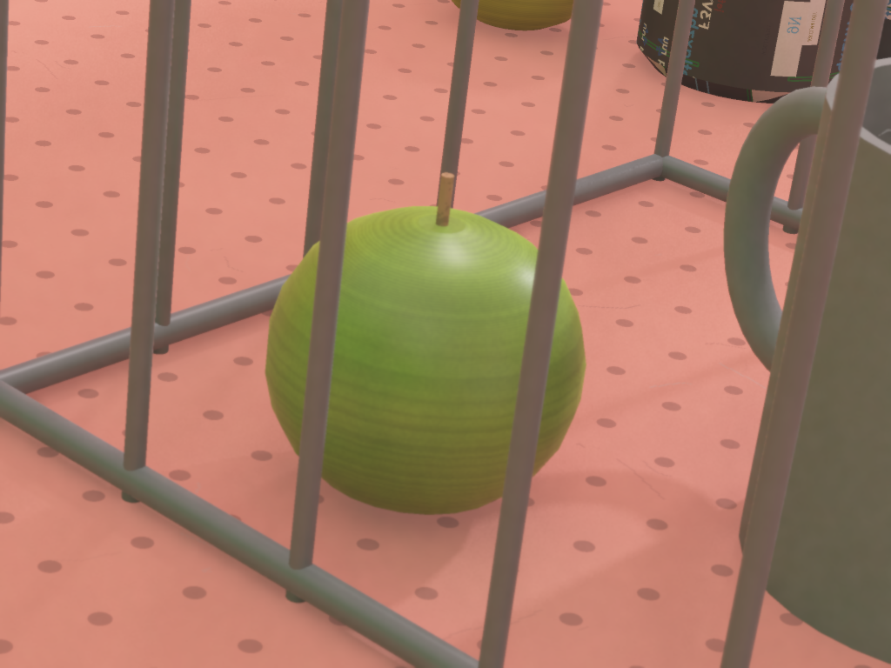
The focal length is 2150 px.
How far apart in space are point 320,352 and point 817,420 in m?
0.095

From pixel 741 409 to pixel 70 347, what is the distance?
152 millimetres

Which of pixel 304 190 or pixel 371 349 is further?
pixel 304 190

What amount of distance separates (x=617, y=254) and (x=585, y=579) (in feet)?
0.543

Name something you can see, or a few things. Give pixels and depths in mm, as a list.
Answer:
- mug (847, 375): 390 mm

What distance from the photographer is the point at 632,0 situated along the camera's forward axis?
2.575ft

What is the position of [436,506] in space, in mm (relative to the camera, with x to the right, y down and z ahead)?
(-2, 33, 414)

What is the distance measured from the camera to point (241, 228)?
553mm

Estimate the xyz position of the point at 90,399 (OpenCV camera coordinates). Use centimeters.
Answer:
(-7.6, 1.4, 45.9)

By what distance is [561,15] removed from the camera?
0.719 metres

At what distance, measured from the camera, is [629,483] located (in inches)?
17.83

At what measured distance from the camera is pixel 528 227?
575 millimetres

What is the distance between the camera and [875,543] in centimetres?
39.4

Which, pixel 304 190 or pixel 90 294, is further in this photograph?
pixel 304 190

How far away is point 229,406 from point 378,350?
0.075m

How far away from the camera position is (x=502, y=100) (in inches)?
26.27

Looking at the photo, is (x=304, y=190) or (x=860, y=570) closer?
(x=860, y=570)

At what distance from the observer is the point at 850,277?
386 mm
